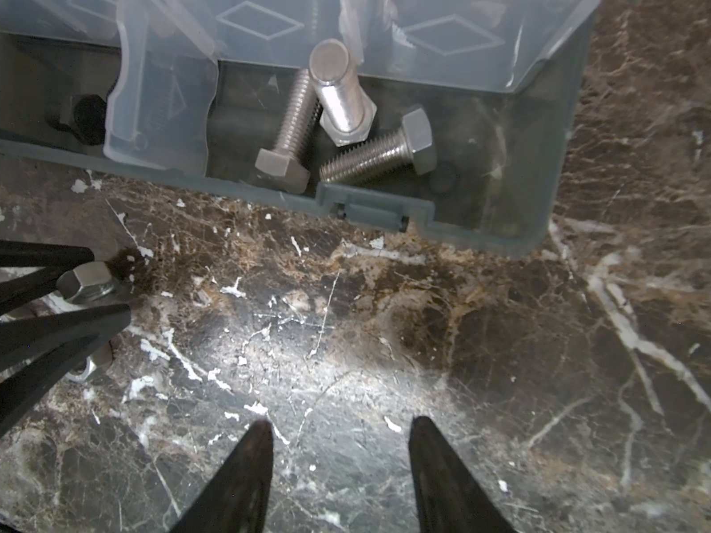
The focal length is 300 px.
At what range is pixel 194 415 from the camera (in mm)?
168

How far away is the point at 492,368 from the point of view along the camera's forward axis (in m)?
0.146

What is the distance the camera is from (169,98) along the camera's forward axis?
0.121 m

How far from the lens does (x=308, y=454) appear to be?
161 mm

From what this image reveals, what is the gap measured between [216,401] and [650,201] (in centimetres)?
22.8

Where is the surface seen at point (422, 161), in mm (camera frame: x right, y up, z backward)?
(27, 40, -124)

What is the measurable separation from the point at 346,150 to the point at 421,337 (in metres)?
0.093

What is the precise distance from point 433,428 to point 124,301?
179 millimetres

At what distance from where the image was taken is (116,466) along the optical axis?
6.98 inches

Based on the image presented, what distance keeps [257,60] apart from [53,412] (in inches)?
9.15

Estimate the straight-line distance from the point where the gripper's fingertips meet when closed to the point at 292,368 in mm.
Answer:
70

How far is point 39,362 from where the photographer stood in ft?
0.427

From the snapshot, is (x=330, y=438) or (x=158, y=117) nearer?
(x=158, y=117)

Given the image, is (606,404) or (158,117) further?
(606,404)

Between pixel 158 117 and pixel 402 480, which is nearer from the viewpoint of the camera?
pixel 158 117

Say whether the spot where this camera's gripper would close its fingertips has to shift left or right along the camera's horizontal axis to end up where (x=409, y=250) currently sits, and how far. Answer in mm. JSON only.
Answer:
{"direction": "right", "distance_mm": 31}

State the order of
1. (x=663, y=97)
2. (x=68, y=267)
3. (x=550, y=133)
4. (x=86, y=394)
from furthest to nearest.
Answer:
1. (x=86, y=394)
2. (x=68, y=267)
3. (x=663, y=97)
4. (x=550, y=133)

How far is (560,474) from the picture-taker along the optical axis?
0.476 ft

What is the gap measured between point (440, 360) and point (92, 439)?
213mm

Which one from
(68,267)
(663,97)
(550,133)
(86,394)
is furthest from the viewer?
(86,394)

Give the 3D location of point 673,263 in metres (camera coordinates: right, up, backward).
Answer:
(0.135, 0.001, -0.135)

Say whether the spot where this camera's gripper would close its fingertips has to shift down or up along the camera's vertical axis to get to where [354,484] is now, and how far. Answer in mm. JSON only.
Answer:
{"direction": "down", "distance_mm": 57}

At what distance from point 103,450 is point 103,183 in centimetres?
15.1

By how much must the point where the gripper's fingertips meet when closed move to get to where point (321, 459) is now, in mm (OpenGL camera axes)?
(-13, -46, -65)

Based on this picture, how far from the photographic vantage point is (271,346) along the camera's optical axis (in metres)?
0.160

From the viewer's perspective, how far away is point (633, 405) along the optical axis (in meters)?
0.140

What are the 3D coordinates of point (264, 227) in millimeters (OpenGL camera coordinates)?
(-48, 19, -156)
